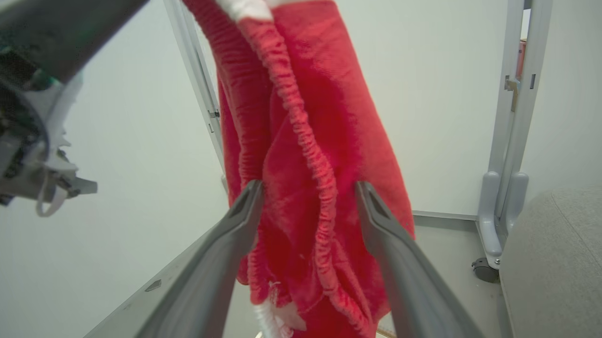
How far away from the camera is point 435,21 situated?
1.862 ft

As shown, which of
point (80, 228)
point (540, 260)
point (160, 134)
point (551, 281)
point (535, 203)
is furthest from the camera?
point (160, 134)

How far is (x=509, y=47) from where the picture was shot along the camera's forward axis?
53.0cm

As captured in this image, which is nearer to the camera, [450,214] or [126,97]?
[126,97]

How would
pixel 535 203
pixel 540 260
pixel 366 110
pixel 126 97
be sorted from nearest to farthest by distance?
pixel 366 110 < pixel 540 260 < pixel 535 203 < pixel 126 97

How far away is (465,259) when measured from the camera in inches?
26.39

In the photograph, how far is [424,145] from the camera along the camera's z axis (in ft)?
2.311

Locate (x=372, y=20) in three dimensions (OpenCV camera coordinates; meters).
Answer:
(0.200, -0.406, 0.623)

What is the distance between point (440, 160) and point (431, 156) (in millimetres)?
30

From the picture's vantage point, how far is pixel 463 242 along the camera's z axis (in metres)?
0.727

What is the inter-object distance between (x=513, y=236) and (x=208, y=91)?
105.3 cm

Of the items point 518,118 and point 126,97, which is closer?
point 518,118

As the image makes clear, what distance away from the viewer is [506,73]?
553 millimetres

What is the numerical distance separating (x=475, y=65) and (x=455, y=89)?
6.9 cm

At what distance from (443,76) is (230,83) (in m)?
0.693

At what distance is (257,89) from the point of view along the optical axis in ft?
0.331

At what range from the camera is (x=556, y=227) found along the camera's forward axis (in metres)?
0.339

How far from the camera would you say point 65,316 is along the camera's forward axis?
53.6 centimetres

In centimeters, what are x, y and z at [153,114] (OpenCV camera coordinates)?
(-46.0, -16.8, 71.7)

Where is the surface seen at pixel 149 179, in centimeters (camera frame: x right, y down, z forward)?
(-47.1, 3.5, 71.4)

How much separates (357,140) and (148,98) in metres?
0.797

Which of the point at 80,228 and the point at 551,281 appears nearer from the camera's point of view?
the point at 551,281

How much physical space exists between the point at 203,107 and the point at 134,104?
24.7cm
